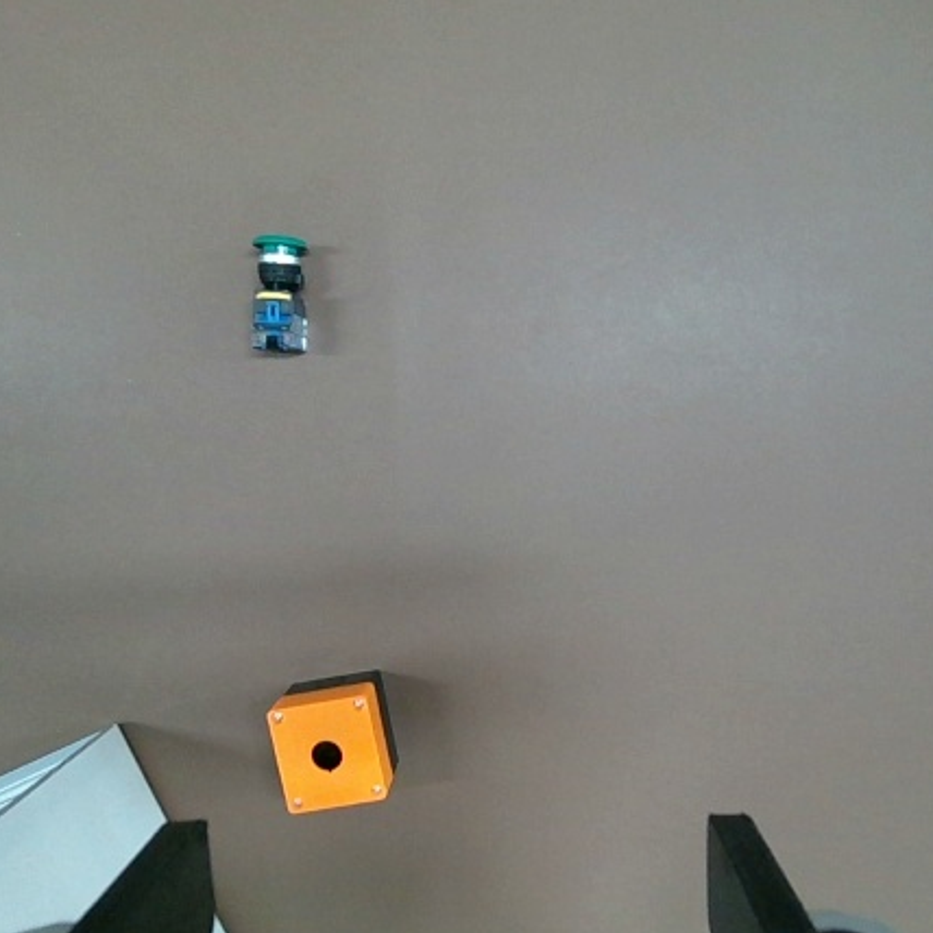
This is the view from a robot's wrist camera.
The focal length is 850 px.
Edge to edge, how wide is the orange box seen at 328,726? 8.2 cm
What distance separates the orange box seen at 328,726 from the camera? 58.9 cm
